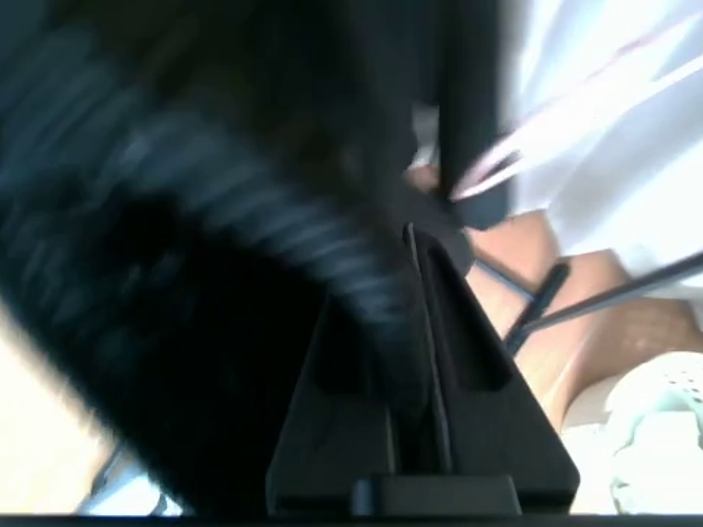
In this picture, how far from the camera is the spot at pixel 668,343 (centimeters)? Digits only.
114.8
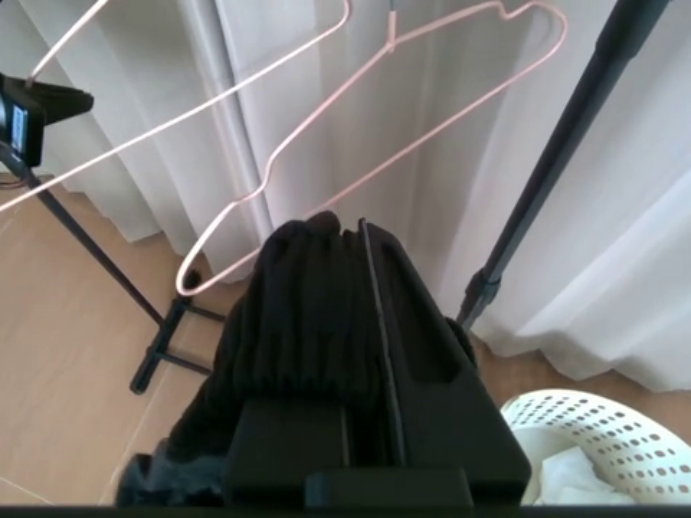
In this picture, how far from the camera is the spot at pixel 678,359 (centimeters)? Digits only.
107.7
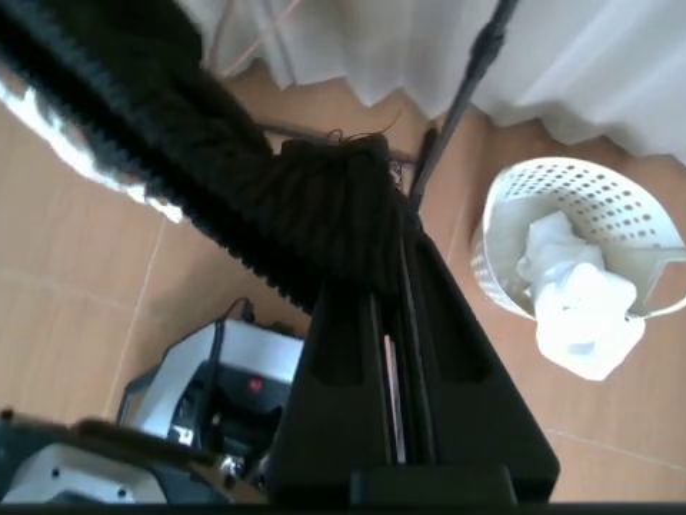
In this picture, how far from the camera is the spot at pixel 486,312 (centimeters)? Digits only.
132.2
